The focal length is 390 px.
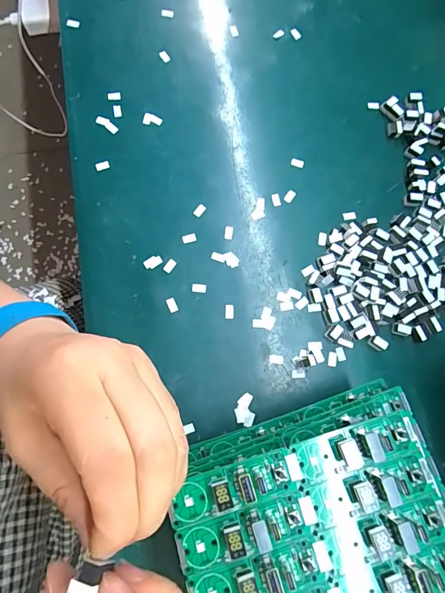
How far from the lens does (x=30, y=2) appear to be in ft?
1.384

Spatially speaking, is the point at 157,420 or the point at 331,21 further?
the point at 331,21

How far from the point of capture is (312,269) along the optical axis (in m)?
0.339

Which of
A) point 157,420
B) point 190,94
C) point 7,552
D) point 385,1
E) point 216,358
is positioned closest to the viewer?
point 157,420

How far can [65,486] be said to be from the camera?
0.468ft

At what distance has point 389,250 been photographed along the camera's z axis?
336 mm

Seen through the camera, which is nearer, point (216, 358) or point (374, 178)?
point (216, 358)

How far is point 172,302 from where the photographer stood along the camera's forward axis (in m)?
0.320

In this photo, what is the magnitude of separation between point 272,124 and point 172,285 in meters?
0.182

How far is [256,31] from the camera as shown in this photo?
0.382m

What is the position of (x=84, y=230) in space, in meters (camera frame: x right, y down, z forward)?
(-0.118, -0.056, 0.320)

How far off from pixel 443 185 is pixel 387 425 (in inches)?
9.81

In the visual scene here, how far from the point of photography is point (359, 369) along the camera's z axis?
1.078ft

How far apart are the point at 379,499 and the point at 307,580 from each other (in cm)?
5.4

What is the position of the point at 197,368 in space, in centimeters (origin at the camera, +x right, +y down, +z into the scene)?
(-2.1, 5.9, 31.7)

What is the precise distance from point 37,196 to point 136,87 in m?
0.794

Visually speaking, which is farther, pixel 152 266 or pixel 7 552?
pixel 152 266

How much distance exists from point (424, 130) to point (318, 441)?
1.032ft

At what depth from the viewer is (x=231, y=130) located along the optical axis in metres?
0.357

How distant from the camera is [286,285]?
1.104 feet

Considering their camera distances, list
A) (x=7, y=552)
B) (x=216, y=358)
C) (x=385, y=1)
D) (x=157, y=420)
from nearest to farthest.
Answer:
1. (x=157, y=420)
2. (x=7, y=552)
3. (x=216, y=358)
4. (x=385, y=1)

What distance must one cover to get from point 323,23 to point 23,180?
89.9 cm

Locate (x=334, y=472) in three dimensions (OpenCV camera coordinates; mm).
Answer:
(59, 93, 212)
